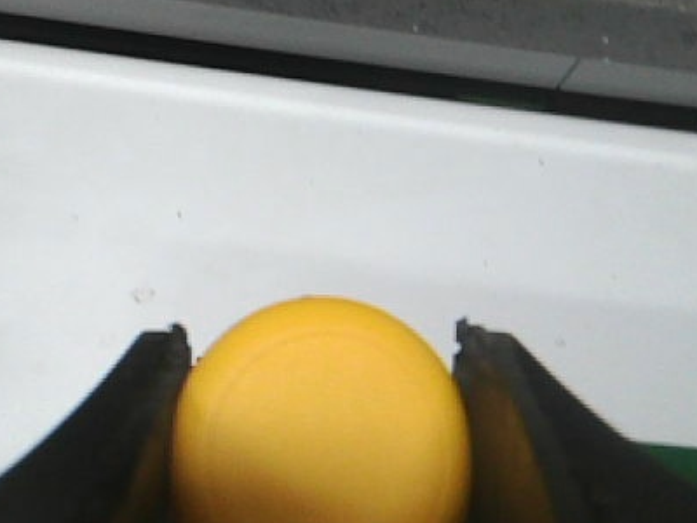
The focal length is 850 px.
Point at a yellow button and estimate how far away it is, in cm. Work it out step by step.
Location: (321, 440)
Endpoints: (173, 463), (469, 463)
Apparent size = 469 - 173 = 296 px
Physical size ≈ 3.7 cm
Distance = focal length * physical size / apparent size = 850 * 3.7 / 296 = 10.6 cm
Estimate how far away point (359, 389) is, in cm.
10.6
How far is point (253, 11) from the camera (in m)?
0.366
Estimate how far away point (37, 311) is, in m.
0.350
